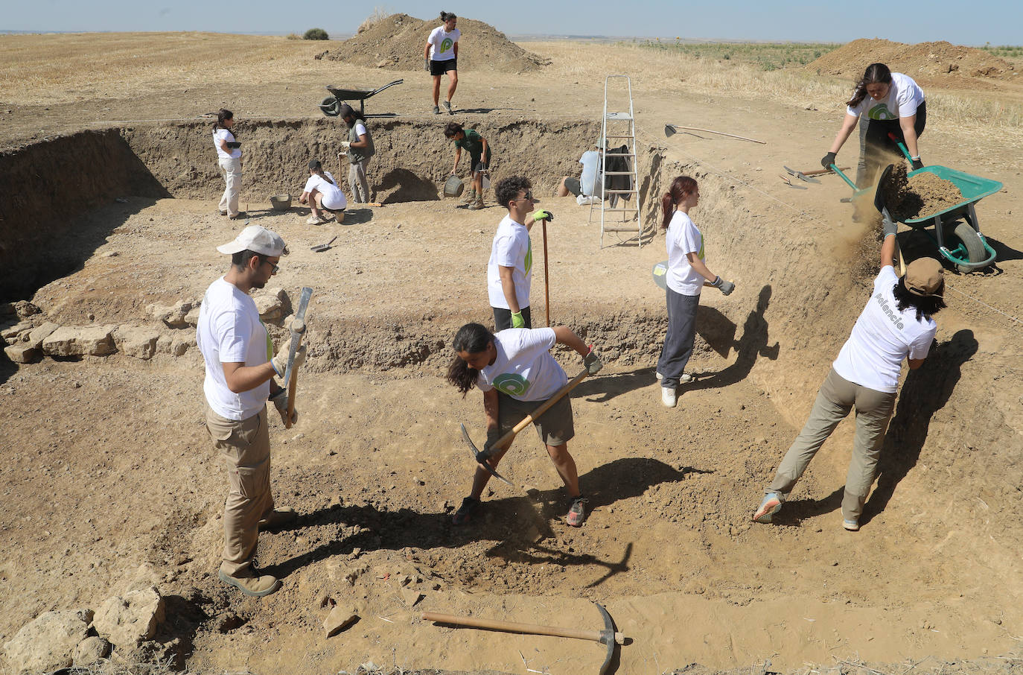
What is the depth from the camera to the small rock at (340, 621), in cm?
345.7
